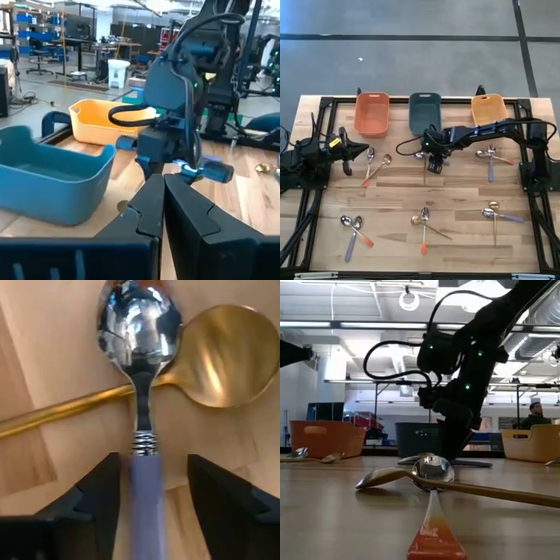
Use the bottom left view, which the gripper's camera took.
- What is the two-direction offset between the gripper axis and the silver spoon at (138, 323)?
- left 10 mm / up 56 mm
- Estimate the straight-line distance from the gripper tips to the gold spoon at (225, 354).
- 51 mm
